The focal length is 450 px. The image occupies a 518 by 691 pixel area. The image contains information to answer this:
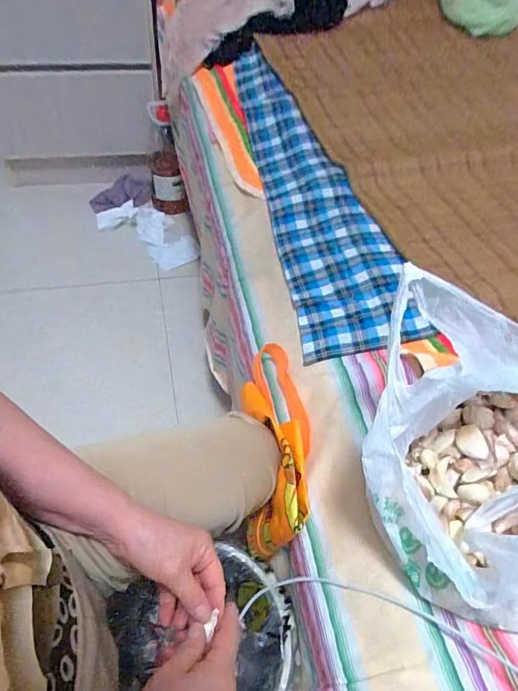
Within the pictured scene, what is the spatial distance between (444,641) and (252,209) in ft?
2.087

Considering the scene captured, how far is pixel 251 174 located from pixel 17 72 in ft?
4.131

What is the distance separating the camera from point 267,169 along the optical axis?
0.803 metres

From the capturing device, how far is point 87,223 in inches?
59.09

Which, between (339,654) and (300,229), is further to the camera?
(300,229)

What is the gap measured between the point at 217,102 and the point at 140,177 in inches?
23.19

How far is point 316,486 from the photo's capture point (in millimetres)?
449

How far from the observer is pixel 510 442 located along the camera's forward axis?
40.2 cm

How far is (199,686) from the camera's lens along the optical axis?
11.33 inches

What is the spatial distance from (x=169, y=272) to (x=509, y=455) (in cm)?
109.4

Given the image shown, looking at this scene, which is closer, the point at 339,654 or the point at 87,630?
the point at 87,630

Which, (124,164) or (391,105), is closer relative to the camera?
(391,105)

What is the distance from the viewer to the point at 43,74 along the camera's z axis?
164.4cm

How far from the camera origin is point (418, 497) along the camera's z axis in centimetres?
32.1

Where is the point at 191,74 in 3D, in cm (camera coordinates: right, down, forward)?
(-15.6, -55.2, 114.9)

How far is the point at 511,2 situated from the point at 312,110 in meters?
0.590

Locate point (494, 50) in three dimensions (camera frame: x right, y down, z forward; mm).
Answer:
(486, -573, 1151)

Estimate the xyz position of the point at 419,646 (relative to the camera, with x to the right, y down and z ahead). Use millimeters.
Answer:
(134, 251, 326)

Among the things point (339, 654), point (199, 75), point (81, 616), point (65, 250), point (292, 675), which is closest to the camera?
point (81, 616)

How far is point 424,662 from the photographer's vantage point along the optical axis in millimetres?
319

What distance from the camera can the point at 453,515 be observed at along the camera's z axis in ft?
1.232

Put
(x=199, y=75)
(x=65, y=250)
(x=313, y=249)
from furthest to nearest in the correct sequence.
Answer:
(x=65, y=250), (x=199, y=75), (x=313, y=249)

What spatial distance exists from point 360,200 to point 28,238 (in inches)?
45.06
